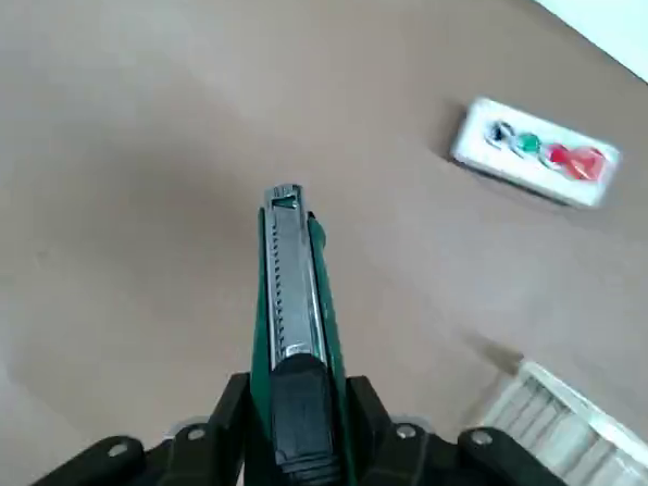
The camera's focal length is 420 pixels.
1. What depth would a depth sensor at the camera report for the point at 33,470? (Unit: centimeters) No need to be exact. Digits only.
62
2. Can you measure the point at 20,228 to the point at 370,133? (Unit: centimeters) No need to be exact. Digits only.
52
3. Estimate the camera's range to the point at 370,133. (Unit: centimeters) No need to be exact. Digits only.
56
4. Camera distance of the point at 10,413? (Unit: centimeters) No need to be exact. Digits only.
63
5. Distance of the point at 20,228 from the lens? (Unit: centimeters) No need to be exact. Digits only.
61
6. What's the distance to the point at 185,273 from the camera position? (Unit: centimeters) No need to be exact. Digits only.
59
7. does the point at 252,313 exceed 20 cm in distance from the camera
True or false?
True.
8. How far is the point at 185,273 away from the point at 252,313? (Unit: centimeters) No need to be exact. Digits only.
11
